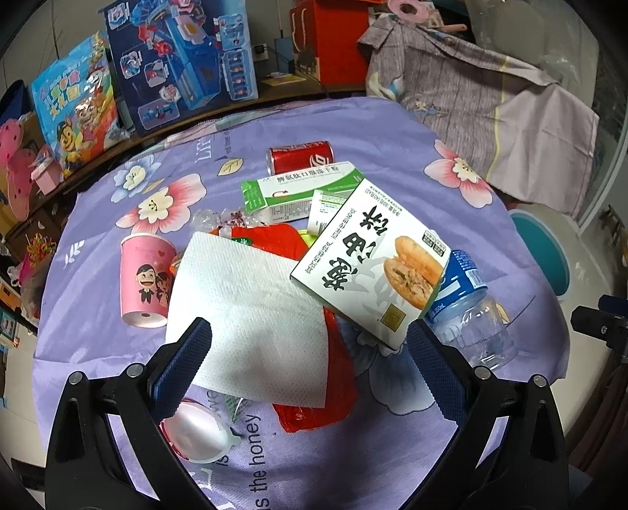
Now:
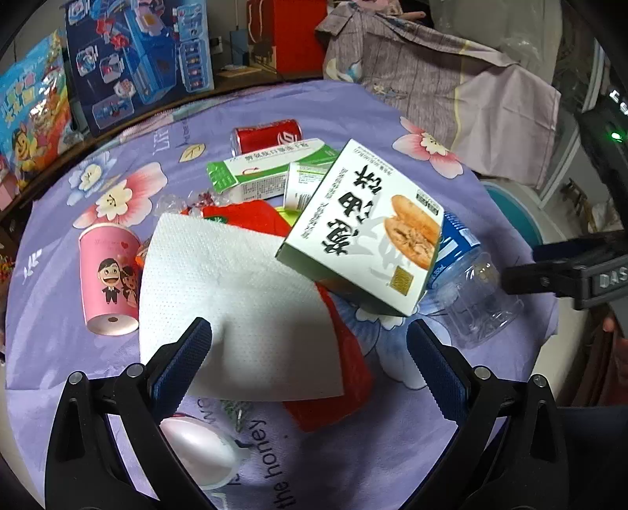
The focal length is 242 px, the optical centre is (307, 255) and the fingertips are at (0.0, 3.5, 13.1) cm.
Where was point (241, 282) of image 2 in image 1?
[255, 300]
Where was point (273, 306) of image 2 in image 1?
[278, 324]
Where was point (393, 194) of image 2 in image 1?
[398, 235]
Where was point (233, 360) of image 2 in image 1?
[237, 364]
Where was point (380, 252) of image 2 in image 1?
[375, 290]
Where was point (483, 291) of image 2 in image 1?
[486, 330]
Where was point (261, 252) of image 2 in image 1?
[278, 274]
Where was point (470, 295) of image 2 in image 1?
[471, 333]
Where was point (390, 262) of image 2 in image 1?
[384, 300]
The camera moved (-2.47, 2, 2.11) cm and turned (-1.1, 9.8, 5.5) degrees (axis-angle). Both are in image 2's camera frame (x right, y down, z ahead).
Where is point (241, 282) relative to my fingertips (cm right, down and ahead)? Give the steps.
Match in image 1: (255, 300)
Lens distortion: small
With the camera's turn undone = (255, 300) rotated by (1.1, -9.8, -5.5) degrees = (215, 304)
Shift in x = 215 - 241 = -26 px
Pixels from centre = 215 - 307 = -92 px
Depth = (focal length * move right - pixels from centre * move ahead) / shift = (242 * (-2.47) - (-92) * 2.11) / (-26) = (-597.74 - (-194.12)) / (-26) = -403.62 / (-26) = 15.5 cm
Right of the camera = (x - centre x) * depth / focal length = (241 - 307) * 15.5 / 242 = -4.2 cm
Down from the camera = (y - centre y) * depth / focal length = (282 - 255) * 15.5 / 242 = 1.7 cm
From the fingertips = (right, down, depth) - fingertips = (-4.2, 1.7, 15.5) - (0.0, 3.5, 13.1) = (-4.2, -1.8, 2.4) cm
Is that point where the fingertips would close? no
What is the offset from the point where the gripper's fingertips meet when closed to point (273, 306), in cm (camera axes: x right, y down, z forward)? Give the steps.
Match in image 1: (278, 324)
Lens distortion: small
With the camera's turn undone = (278, 324) rotated by (1.1, -9.8, -5.5) degrees = (242, 326)
Shift in x = 242 - 273 = -31 px
Pixels from centre = 242 - 307 = -65 px
Depth = (focal length * move right - pixels from centre * move ahead) / shift = (242 * (-2.47) - (-65) * 2.11) / (-31) = (-597.74 - (-137.15)) / (-31) = -460.59 / (-31) = 14.9 cm
Right of the camera = (x - centre x) * depth / focal length = (273 - 307) * 14.9 / 242 = -2.1 cm
Down from the camera = (y - centre y) * depth / focal length = (306 - 255) * 14.9 / 242 = 3.1 cm
From the fingertips = (right, down, depth) - fingertips = (-2.1, 3.1, 14.9) - (0.0, 3.5, 13.1) = (-2.1, -0.4, 1.8) cm
Is that point where the fingertips would close? no
